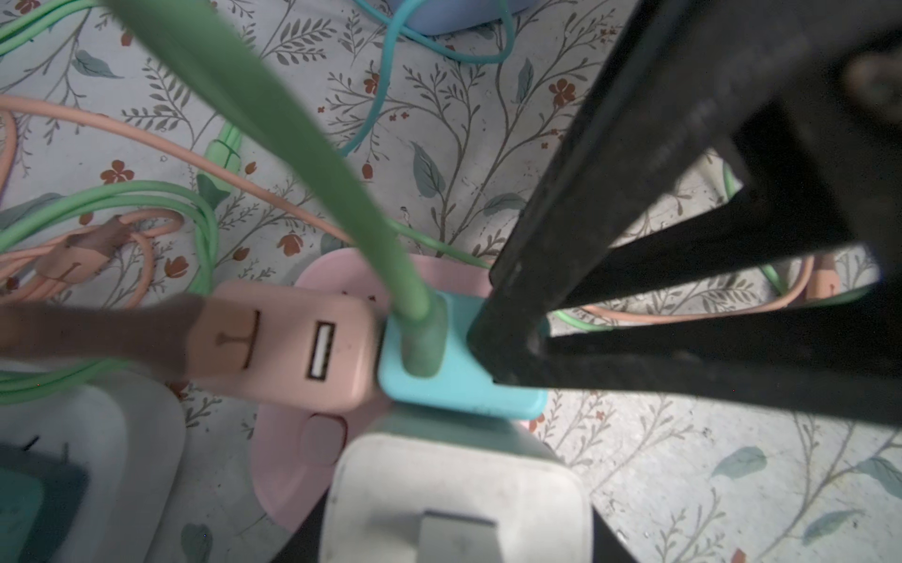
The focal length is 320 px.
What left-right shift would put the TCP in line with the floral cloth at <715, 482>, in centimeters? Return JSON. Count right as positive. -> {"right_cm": 11.7}
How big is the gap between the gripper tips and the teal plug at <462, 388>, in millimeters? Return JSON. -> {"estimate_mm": 35}
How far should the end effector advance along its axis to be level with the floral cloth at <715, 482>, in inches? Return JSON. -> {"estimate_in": 0.9}
